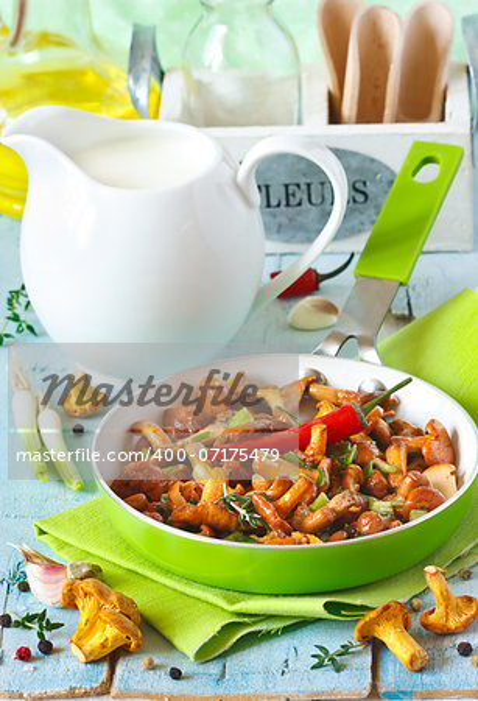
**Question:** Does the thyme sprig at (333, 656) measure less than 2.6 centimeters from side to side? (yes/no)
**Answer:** yes

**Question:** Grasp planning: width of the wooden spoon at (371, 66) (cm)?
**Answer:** Approximately 3 centimeters.

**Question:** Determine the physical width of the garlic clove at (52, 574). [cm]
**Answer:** Around 2 centimeters across.

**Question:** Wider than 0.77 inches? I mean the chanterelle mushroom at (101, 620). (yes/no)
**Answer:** yes

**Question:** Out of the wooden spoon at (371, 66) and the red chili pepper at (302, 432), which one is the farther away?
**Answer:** The wooden spoon is deeper.

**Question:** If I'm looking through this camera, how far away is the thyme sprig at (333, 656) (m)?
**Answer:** 0.76 meters.

